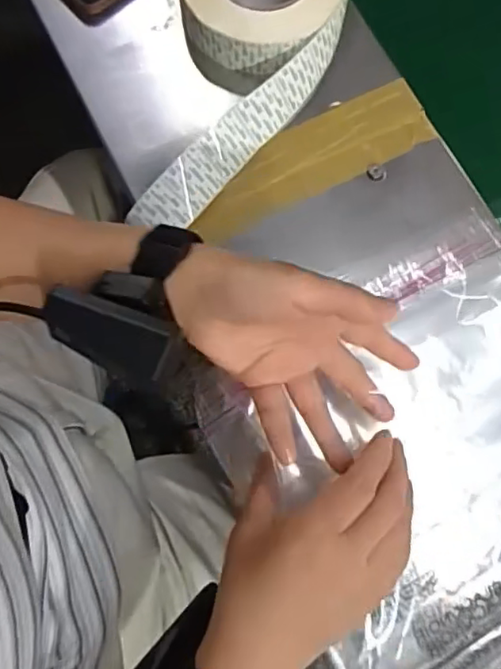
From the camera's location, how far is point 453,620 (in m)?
0.396

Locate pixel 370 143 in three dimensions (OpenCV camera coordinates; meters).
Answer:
(0.096, -0.154, 0.459)

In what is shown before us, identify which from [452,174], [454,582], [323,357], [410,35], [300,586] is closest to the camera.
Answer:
[300,586]

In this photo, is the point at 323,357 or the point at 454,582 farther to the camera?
the point at 454,582

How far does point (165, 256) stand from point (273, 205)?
0.152 metres

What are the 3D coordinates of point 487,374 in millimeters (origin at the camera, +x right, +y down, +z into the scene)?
(169, 27, 425)

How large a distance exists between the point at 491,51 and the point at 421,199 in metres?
0.299

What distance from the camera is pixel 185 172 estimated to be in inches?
16.77

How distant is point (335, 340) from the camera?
0.359 metres

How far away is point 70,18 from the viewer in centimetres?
47.5

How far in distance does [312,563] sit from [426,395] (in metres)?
0.156

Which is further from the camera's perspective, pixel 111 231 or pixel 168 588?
pixel 168 588

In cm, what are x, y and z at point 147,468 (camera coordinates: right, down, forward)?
(-10.0, 12.8, 59.7)

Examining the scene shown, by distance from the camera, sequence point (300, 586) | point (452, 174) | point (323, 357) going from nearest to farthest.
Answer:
point (300, 586) → point (323, 357) → point (452, 174)

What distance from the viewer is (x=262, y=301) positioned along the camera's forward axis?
312 mm

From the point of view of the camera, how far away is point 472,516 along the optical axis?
40.8 centimetres

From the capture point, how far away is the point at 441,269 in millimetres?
431

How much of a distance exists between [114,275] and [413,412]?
233mm

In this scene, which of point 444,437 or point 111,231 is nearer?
point 111,231

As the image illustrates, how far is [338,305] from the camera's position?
0.309 m

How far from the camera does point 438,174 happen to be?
0.455 metres

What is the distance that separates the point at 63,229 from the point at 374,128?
0.858ft

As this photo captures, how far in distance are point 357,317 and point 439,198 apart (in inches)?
7.70
